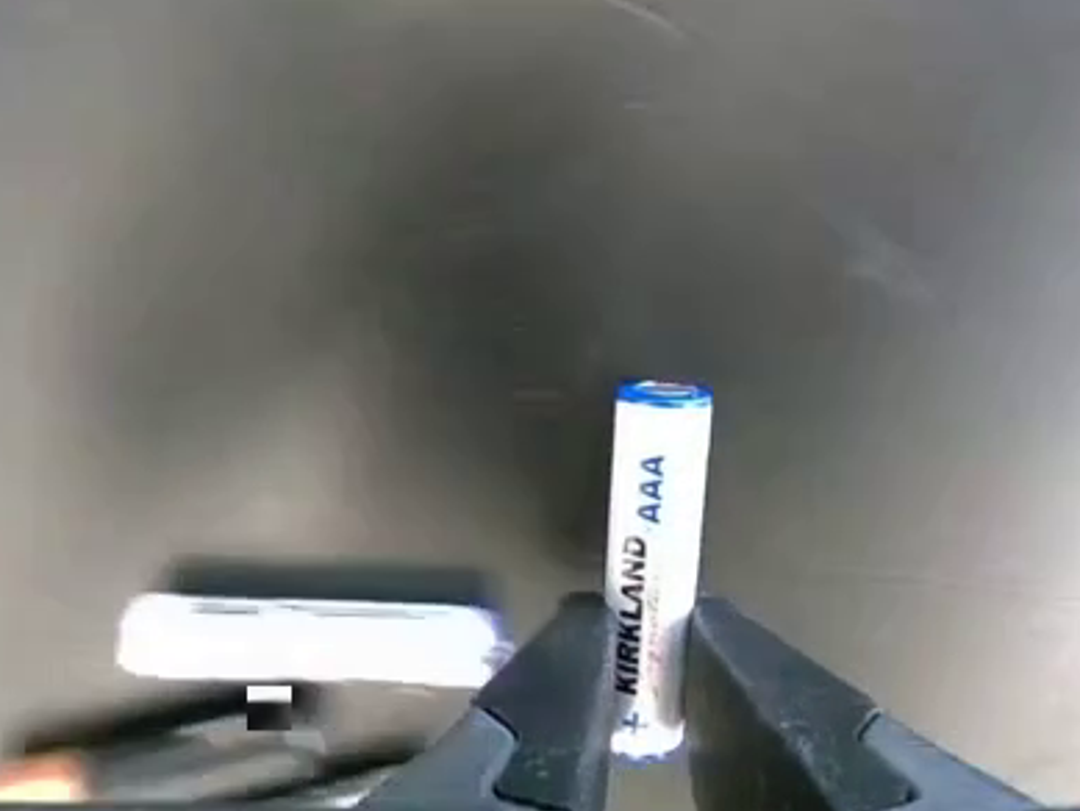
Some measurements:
Estimate the white battery's real width, not how big it looks in the image.
(A) 2.2cm
(B) 1.1cm
Answer: (B)
What is the length of the white battery at its widest or tallest, whichever is longer?
(A) 2.4cm
(B) 8.8cm
(C) 16.8cm
(D) 4.6cm
Answer: (D)
